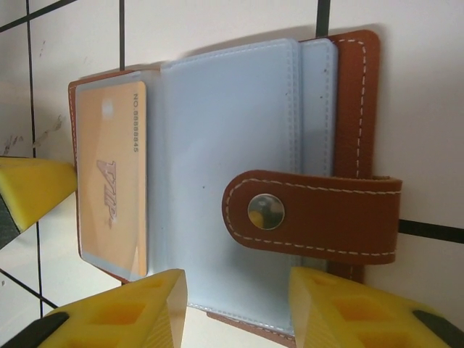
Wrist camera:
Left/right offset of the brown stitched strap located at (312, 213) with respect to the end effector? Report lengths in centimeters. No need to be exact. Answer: 2 centimeters to the right
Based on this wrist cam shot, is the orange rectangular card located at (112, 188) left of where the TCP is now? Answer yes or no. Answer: yes
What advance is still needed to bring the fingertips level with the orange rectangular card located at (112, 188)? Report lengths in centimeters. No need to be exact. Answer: around 5 centimeters
